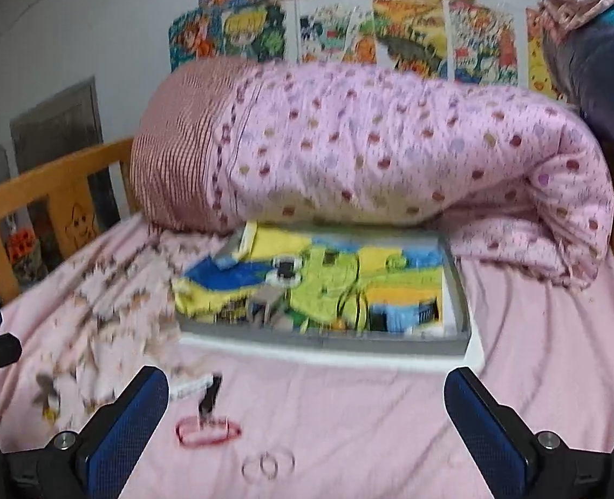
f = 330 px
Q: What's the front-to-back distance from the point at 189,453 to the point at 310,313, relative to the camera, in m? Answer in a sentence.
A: The point at 310,313 is farther from the camera than the point at 189,453 by 0.176 m.
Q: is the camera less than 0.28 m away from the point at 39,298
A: Nope.
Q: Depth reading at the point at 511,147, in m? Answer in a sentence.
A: The distance from the camera to the point at 511,147 is 0.378 m.
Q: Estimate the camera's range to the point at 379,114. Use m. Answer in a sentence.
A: Looking through the camera, the point at 379,114 is about 0.491 m away.
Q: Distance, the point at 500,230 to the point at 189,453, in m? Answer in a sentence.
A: The real-world distance between the point at 500,230 and the point at 189,453 is approximately 0.512 m.
